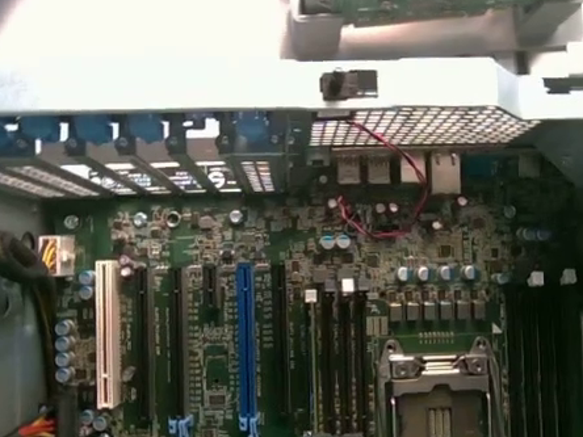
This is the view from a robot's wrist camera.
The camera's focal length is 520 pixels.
Of point (557, 58) and point (520, 146), the one in front from the camera's view is point (520, 146).
From the camera, point (131, 372) is more distant than point (456, 75) by 0.135 metres.
From the viewpoint of this photo, point (151, 253) is 0.320 metres away.
Along the camera's viewing axis, point (243, 429) is 0.293 metres out.
Taking depth into account, point (112, 25) and point (456, 75) are 0.260 metres apart.
The image puts point (112, 25) at a depth of 0.352 metres.
